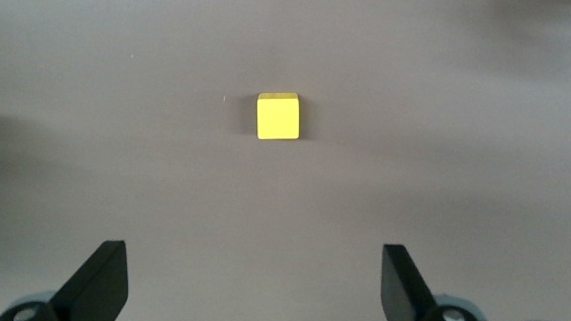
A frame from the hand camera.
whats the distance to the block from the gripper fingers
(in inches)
14.2 inches
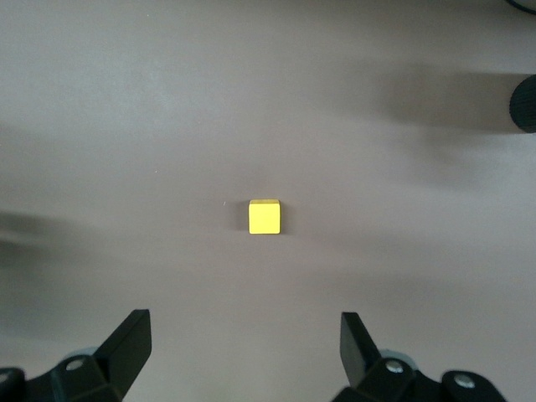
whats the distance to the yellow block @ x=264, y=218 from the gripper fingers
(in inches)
14.2 inches
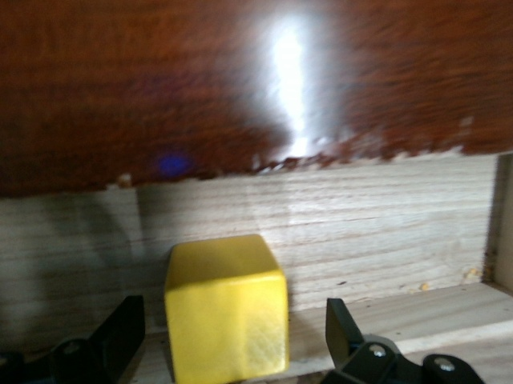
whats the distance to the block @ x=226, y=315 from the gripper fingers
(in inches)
1.5 inches
